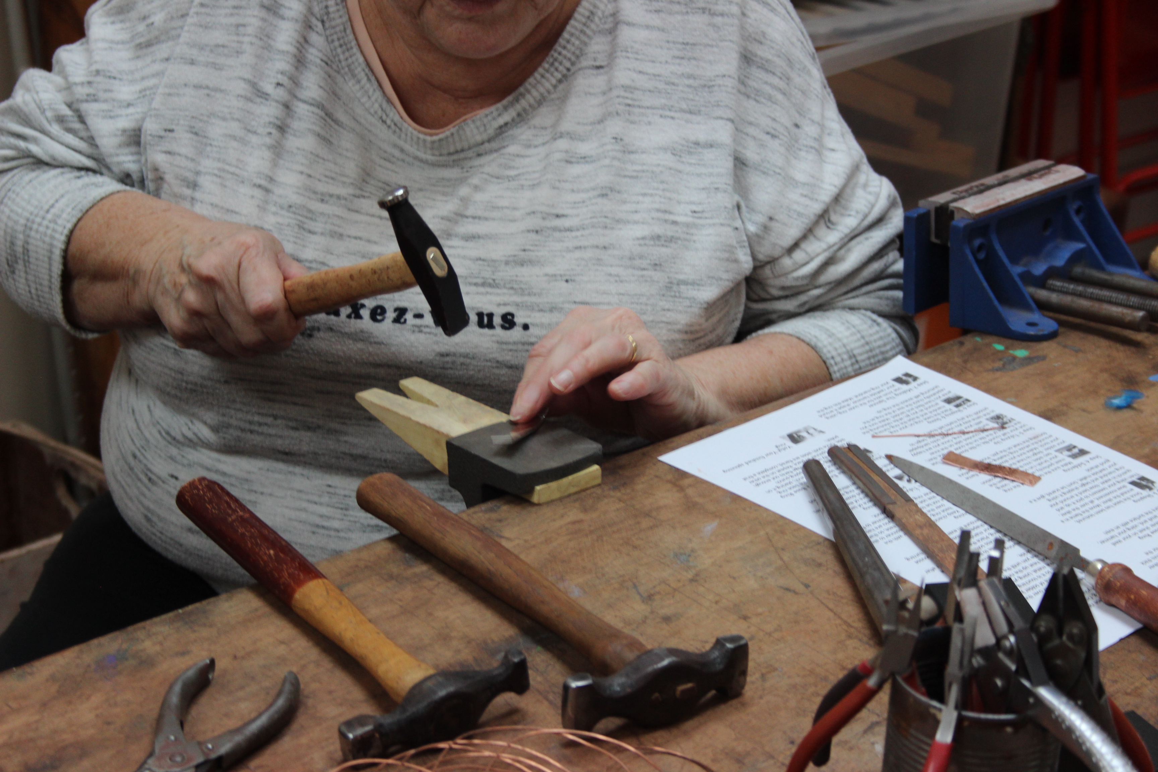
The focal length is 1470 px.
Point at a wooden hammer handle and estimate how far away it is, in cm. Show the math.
Location: (497, 571)
Opposite edges: (363, 480), (631, 659)
Span in pixels = sqrt((631 - 363)**2 + (659 - 480)**2) = 322 px
Real span ~ 19.0 cm
Distance from the camera = focal length * real span / span in pixels = 1470 * 19.0 / 322 = 86.7 cm
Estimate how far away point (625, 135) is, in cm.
120.7
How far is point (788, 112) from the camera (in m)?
1.251
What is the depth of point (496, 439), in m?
1.007
